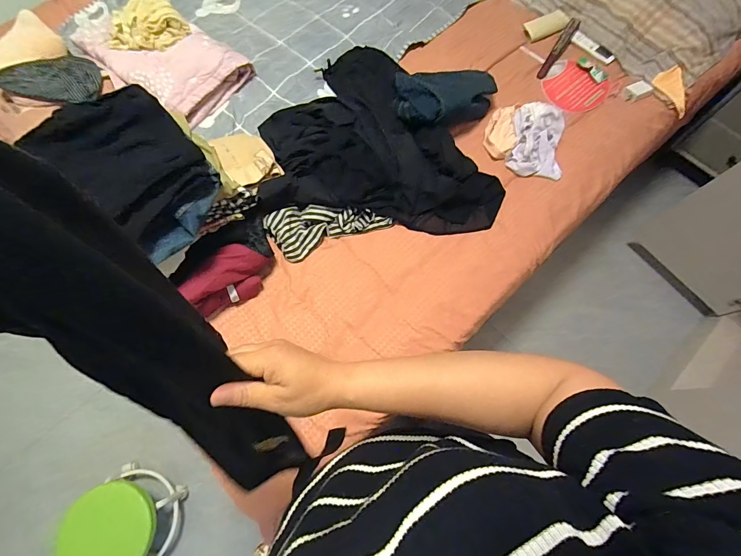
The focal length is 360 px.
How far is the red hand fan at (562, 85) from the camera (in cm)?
119.0
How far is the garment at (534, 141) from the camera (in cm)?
103.9
